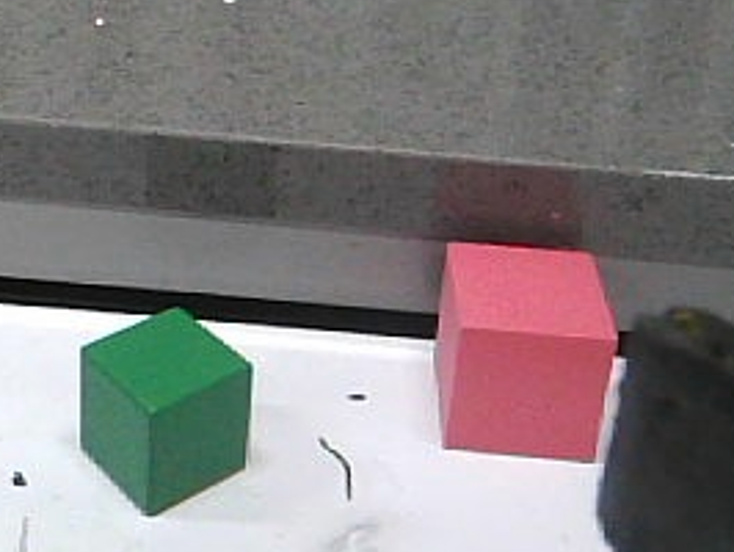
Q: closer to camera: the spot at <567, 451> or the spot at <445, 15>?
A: The spot at <567, 451>
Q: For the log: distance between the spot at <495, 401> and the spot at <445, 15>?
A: 234 mm
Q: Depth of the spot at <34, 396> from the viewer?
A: 561 mm
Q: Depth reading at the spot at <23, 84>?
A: 590 mm
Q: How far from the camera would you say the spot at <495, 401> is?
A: 553 mm
